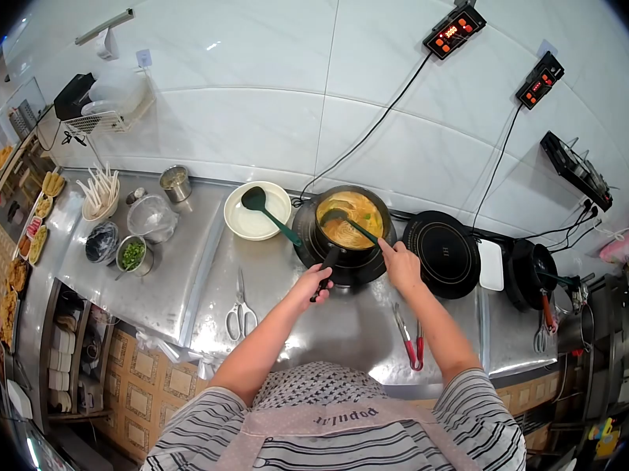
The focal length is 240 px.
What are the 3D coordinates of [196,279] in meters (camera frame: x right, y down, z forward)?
(-0.374, 0.140, 0.695)

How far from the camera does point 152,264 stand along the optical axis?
698 mm

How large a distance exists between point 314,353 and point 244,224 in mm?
451

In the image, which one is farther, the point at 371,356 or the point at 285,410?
the point at 371,356

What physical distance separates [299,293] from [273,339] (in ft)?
0.345

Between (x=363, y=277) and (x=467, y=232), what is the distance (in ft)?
1.440

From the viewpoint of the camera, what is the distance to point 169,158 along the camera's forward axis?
76.2 cm

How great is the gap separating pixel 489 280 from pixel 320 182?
0.760 m

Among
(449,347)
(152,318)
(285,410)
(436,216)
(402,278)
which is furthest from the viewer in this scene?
(436,216)

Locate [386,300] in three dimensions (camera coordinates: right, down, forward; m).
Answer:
(0.221, 0.199, 0.700)

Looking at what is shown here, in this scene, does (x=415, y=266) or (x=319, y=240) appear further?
(x=319, y=240)

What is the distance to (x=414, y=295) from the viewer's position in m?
0.463

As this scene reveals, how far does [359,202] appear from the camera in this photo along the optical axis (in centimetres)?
70.7

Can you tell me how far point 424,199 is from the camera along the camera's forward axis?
0.780 m

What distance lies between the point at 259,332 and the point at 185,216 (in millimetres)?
605

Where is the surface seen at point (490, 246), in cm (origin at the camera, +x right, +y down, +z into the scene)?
(73.5, 4.7, 81.6)

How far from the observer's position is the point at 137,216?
0.705 meters

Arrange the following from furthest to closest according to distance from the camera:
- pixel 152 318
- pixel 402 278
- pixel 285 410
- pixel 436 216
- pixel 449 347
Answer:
pixel 436 216 → pixel 152 318 → pixel 402 278 → pixel 449 347 → pixel 285 410

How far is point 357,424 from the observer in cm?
20.3

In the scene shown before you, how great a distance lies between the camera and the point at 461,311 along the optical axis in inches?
27.81

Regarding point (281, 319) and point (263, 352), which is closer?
point (263, 352)

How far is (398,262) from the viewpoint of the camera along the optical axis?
0.491 m

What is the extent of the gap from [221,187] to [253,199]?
19.6 cm
